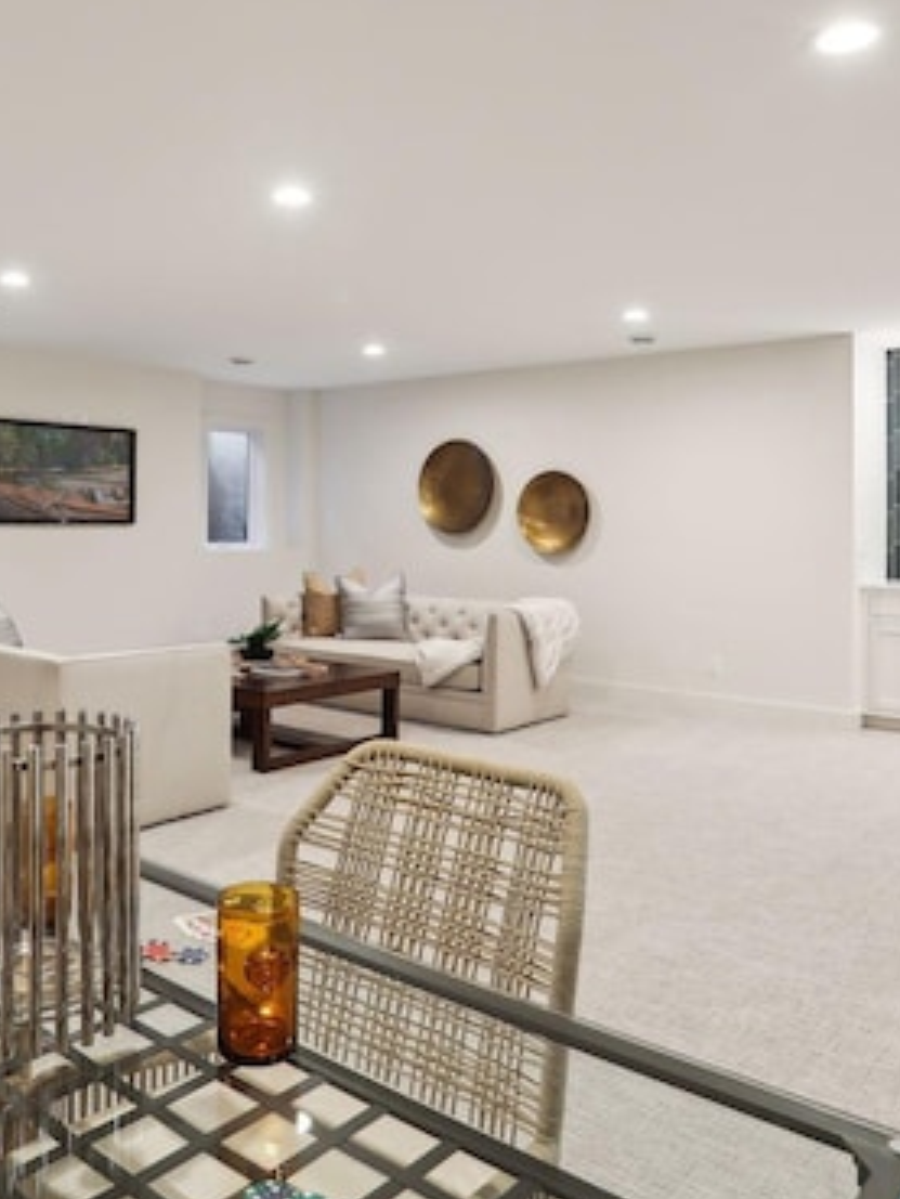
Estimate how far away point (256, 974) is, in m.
1.114
